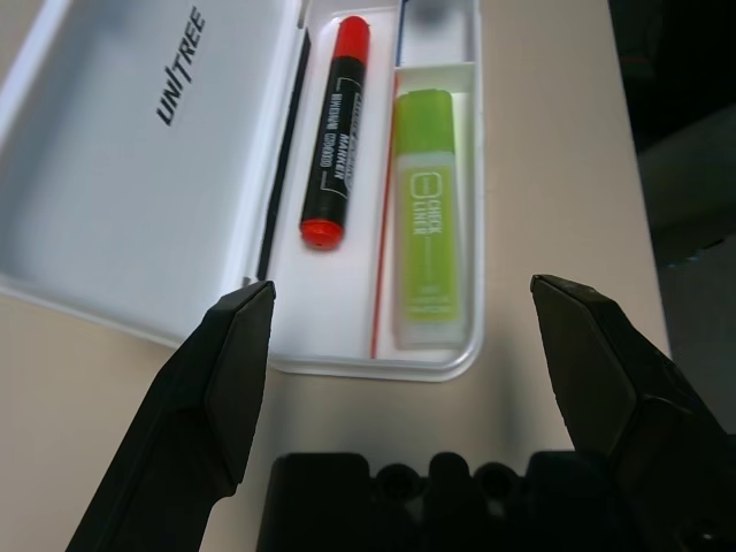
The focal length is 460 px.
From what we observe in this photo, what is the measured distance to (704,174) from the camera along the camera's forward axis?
1.066ft

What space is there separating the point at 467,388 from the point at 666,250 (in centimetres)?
29.7

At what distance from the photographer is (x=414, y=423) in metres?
0.151

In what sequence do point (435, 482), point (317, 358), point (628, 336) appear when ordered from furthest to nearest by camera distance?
1. point (317, 358)
2. point (628, 336)
3. point (435, 482)

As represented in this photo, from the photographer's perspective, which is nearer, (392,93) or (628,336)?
(628,336)

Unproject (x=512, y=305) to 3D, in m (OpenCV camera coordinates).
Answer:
(0.052, 0.010, 0.164)

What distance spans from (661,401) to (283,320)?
0.125 m

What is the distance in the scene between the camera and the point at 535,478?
2.42 inches

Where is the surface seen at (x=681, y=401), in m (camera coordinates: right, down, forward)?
(0.050, 0.020, 0.072)

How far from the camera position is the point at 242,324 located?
100 millimetres

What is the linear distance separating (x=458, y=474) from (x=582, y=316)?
0.049 m

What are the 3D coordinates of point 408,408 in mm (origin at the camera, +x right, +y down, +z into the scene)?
(14, 44, 153)

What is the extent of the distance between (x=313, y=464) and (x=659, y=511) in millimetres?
56

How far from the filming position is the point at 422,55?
0.218 metres

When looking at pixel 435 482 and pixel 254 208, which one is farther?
pixel 254 208

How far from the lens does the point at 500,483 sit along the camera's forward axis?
0.207 feet

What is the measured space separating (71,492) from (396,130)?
0.182 metres

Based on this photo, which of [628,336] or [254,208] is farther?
[254,208]

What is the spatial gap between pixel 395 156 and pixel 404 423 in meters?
0.105

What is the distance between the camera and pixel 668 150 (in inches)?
14.06

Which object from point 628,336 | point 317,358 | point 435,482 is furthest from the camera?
point 317,358

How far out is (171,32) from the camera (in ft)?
0.528

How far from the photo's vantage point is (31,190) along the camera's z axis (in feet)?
0.386
